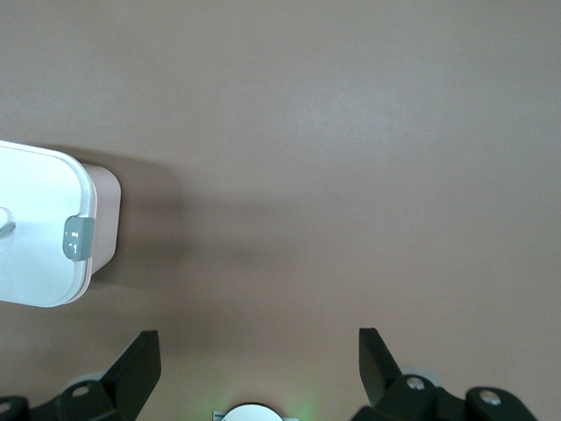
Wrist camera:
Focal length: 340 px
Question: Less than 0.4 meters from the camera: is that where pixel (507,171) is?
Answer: Nope.

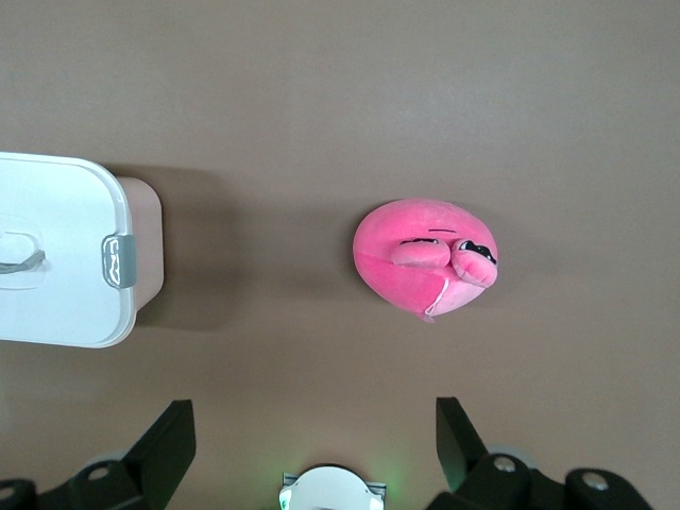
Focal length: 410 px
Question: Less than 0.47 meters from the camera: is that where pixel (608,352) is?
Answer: Nope.

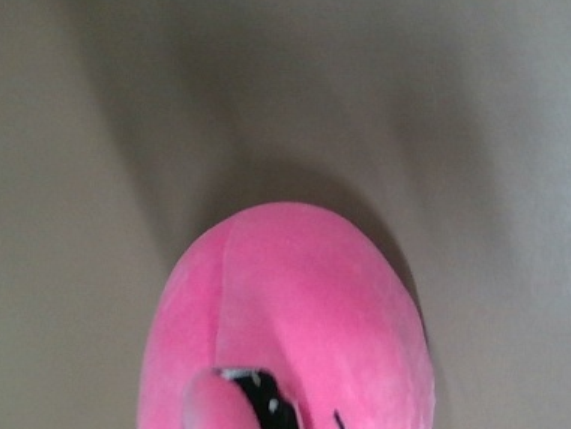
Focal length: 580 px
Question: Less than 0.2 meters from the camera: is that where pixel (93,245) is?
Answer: Nope.

